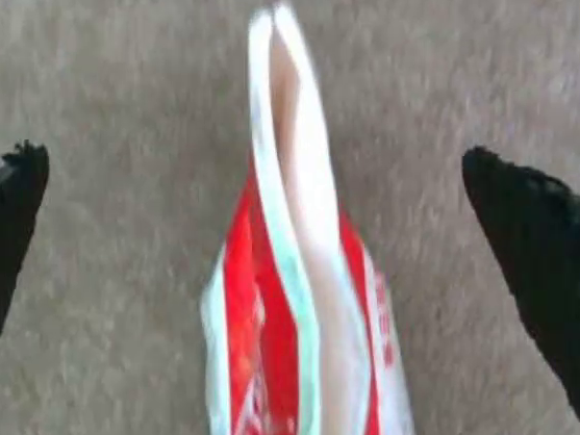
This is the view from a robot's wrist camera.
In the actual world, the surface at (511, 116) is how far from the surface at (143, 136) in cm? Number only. 15.9
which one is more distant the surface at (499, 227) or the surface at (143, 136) surface at (143, 136)
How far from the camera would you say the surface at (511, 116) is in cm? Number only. 22.9
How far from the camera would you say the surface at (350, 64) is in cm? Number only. 22.8
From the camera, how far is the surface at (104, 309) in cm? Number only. 20.4
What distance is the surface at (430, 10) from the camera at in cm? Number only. 23.4
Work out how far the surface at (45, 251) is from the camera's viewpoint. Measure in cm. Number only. 20.5
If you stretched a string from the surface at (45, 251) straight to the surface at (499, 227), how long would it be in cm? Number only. 17.3
